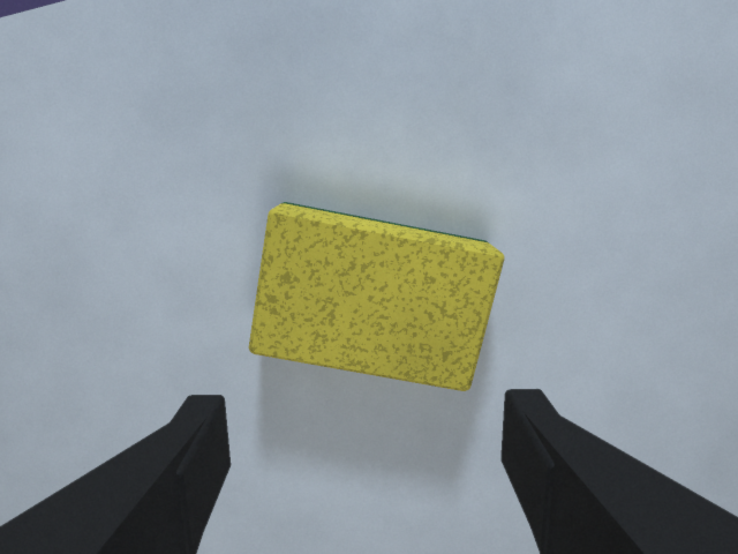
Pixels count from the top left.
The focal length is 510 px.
Prompt: So how far away from us is the sponge at (x=373, y=297) in this picture?
A: 22.2 cm
B: 37.5 cm
C: 63.2 cm
Response: A

Prompt: Tell me if the spot at pixel (x=177, y=339) is farther away than the spot at pixel (x=317, y=30).
A: Yes
B: No
Response: A

Prompt: Depth of the spot at pixel (x=683, y=266) from the viewer?
A: 25.0 cm
B: 36.7 cm
Response: A

Prompt: depth from camera for the spot at pixel (x=400, y=484)
A: 44.3 cm
B: 70.4 cm
C: 27.9 cm
Response: C

Prompt: Which is the more distant of the spot at pixel (x=469, y=464) and the spot at pixel (x=466, y=345)?
A: the spot at pixel (x=466, y=345)
B: the spot at pixel (x=469, y=464)
Response: B

Prompt: what depth is the spot at pixel (x=106, y=366) at
A: 26.2 cm
B: 12.2 cm
Response: A

Prompt: Distance, the sponge at (x=373, y=297) to the spot at pixel (x=683, y=266)?
A: 15.6 cm
B: 32.9 cm
Response: A

